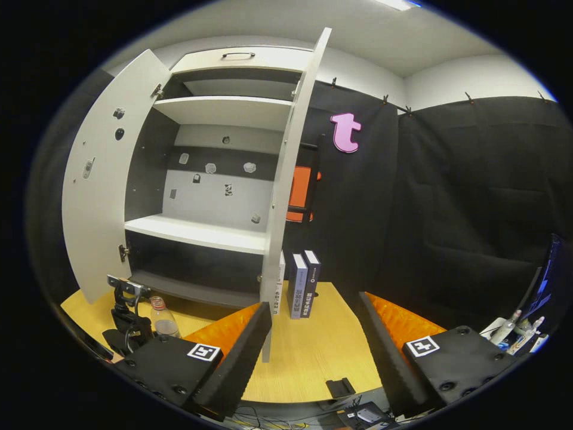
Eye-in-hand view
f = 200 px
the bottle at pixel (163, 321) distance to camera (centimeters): 27.4
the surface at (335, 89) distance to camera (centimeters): 91.5
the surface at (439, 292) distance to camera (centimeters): 59.6
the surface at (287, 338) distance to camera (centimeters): 51.5
